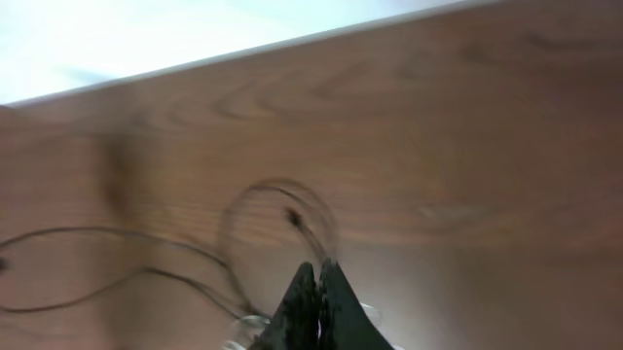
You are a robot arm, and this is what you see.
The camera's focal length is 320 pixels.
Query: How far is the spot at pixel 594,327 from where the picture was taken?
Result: 35.1 cm
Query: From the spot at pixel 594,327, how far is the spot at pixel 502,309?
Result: 8.8 cm
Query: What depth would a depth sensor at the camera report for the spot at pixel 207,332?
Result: 51.8 cm
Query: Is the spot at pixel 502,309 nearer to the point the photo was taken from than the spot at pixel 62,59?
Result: yes
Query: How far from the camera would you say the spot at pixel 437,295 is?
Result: 41.1 cm
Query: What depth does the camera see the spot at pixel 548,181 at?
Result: 38.9 cm
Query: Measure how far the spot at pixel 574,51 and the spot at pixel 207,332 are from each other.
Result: 67.0 cm
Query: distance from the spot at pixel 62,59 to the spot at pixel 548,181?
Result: 87.4 cm
